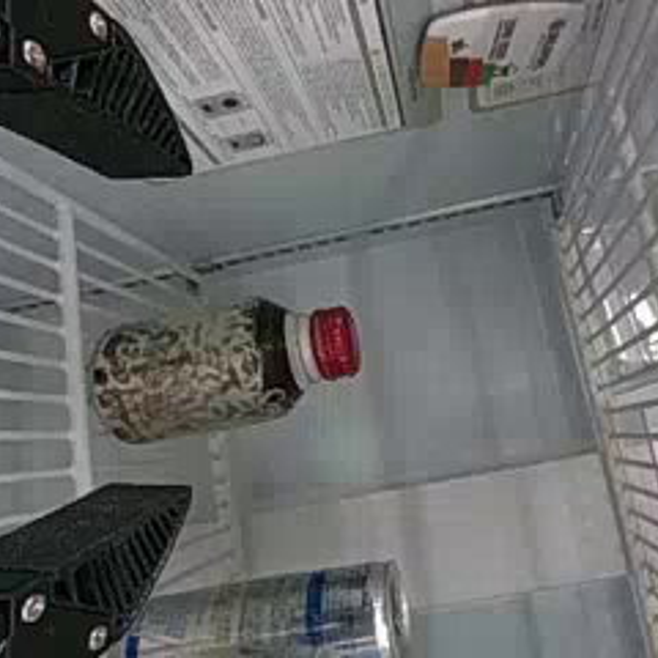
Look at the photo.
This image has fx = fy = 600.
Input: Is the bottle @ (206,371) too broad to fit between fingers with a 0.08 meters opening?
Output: Nope.
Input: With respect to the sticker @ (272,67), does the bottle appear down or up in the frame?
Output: down
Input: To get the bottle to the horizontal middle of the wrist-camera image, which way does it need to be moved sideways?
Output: right
